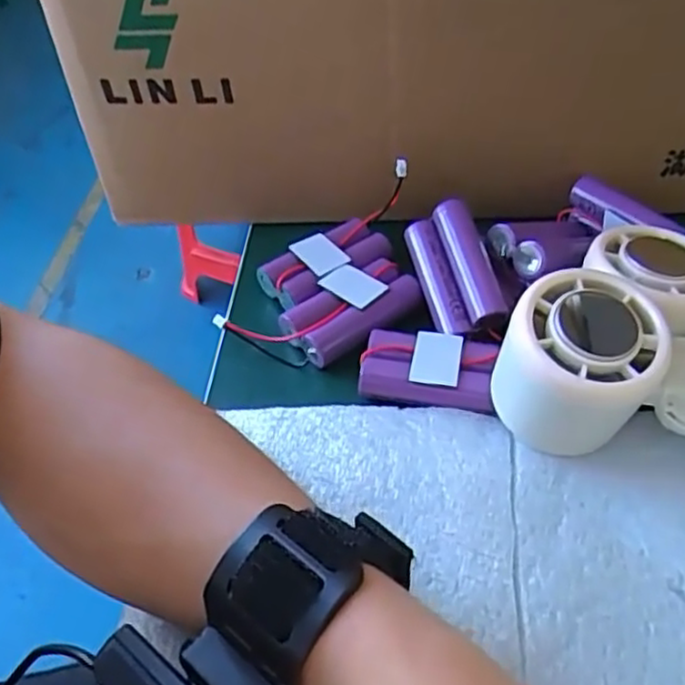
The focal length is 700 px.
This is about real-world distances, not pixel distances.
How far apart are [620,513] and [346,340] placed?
0.139 m

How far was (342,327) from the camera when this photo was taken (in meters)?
0.334

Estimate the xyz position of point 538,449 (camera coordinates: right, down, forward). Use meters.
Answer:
(0.078, 0.042, 0.279)

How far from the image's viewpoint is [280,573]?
7.37 inches

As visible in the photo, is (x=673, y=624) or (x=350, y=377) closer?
(x=673, y=624)

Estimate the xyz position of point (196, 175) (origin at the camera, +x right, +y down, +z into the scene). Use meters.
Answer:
(-0.082, -0.094, 0.391)

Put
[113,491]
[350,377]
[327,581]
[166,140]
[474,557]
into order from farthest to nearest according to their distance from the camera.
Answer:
[166,140]
[350,377]
[474,557]
[113,491]
[327,581]

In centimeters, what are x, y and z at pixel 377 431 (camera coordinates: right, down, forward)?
(1.5, 3.7, 29.7)

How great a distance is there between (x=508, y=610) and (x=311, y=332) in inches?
5.80

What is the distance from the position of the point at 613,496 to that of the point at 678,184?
202 millimetres

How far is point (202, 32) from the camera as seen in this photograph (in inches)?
12.69

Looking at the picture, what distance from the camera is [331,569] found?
0.616 ft

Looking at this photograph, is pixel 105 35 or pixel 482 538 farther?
pixel 105 35

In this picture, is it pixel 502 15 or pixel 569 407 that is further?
pixel 502 15

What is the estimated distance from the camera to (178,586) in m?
0.215

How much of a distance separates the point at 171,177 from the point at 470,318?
0.625 feet

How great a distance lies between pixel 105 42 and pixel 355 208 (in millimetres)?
155

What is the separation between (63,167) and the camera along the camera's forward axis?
6.230 feet

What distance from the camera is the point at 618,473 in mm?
276

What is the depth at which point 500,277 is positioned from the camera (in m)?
0.340

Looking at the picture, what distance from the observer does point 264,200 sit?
1.318 ft

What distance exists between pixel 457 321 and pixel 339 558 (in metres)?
0.164

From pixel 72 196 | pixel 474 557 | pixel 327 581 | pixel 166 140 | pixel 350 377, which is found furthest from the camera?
pixel 72 196
